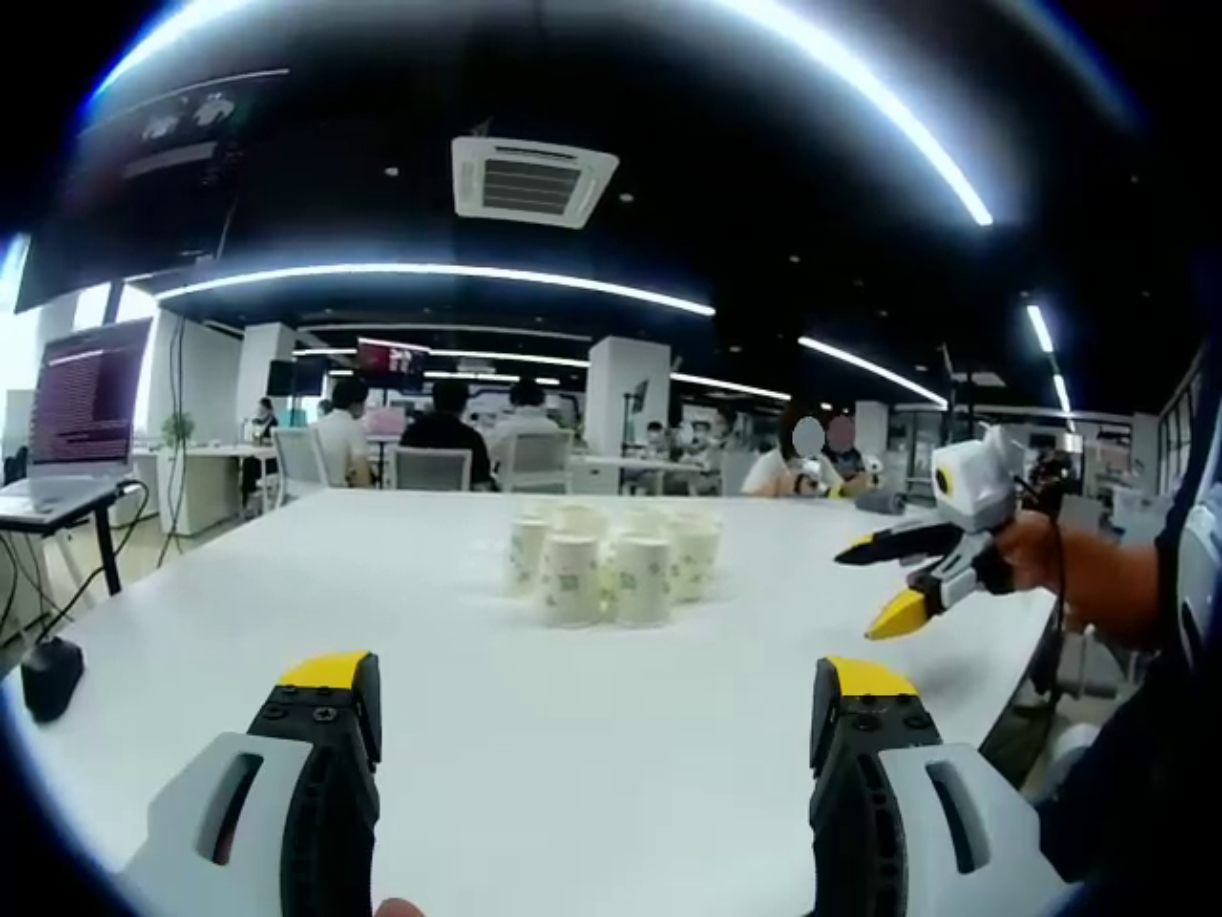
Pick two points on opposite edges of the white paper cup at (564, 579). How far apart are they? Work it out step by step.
Actual span ≈ 5.4 cm
Edge pixels: (541, 579), (598, 579)
Span in pixels = 598 − 541 = 57 px
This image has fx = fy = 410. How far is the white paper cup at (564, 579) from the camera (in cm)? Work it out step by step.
Distance from the camera = focal length × actual span / span in pixels = 410 × 5.4 / 57 = 38.8 cm
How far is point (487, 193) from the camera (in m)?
2.087
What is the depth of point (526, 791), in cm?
16.1
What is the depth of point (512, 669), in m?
0.285
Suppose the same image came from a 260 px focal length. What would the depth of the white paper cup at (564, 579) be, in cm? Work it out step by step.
Distance from the camera = focal length × actual span / span in pixels = 260 × 5.4 / 57 = 24.6 cm
